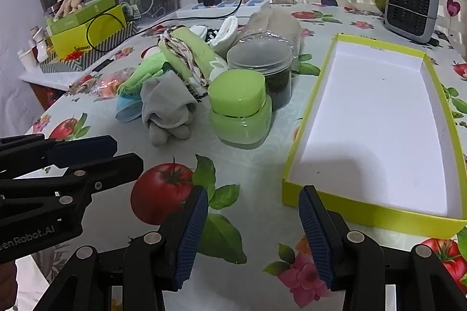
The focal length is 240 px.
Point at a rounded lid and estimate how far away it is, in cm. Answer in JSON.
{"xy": [236, 93], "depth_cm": 19.4}
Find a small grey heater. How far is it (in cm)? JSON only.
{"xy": [412, 0], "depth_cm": 34.1}
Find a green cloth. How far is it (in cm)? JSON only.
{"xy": [150, 68], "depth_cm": 27.4}
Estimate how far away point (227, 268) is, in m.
0.148
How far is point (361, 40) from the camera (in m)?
0.320
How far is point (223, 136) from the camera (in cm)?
22.2
